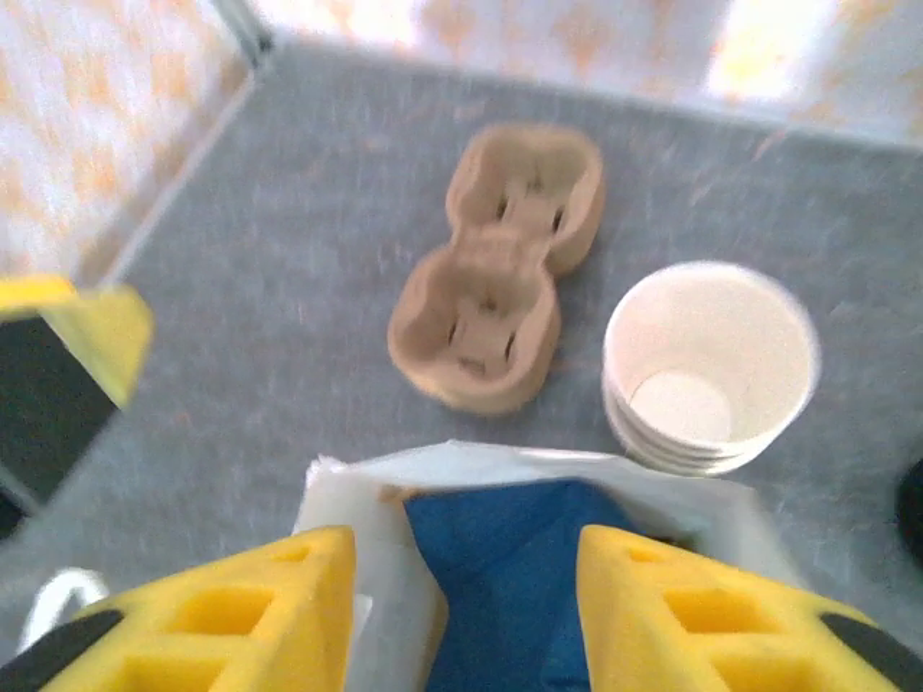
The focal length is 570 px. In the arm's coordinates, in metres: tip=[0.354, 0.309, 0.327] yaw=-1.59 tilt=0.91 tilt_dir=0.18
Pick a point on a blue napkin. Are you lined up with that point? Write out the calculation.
Blue napkin: at (498, 547)
Spot straight below the gripper: (586, 590)
Offset right in the picture: about -0.019 m
Offset up in the picture: about 0.012 m
Picture right, in the arm's axes = (cos(yaw), sin(yaw)) = (cos(-1.59), sin(-1.59)) = (-0.019, -1.000)
Picture up, in the arm's axes = (-sin(yaw), cos(yaw)) = (1.000, -0.019)
Move = offset right * picture right + offset up * picture up = -0.019 * (-0.019, -1.000) + 0.012 * (1.000, -0.019) = (0.012, 0.019) m
New position = tip + move = (0.354, 0.309) + (0.012, 0.019) = (0.366, 0.328) m
Distance to move = sqrt(0.012^2 + 0.019^2) = 0.022 m
Lined up (within 0.02 m)? 0.022 >= 0.02, so no
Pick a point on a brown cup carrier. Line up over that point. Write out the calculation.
Brown cup carrier: at (476, 320)
Spot straight below the gripper: (586, 590)
Offset right in the picture: about -0.062 m
Offset up in the picture: about 0.184 m
Picture right, in the arm's axes = (cos(yaw), sin(yaw)) = (cos(-1.59), sin(-1.59)) = (-0.019, -1.000)
Picture up, in the arm's axes = (-sin(yaw), cos(yaw)) = (1.000, -0.019)
Move = offset right * picture right + offset up * picture up = -0.062 * (-0.019, -1.000) + 0.184 * (1.000, -0.019) = (0.185, 0.059) m
New position = tip + move = (0.354, 0.309) + (0.185, 0.059) = (0.539, 0.368) m
Distance to move = sqrt(0.185^2 + 0.059^2) = 0.194 m
Lined up before the move (within 0.02 m)? 0.194 >= 0.02, so no
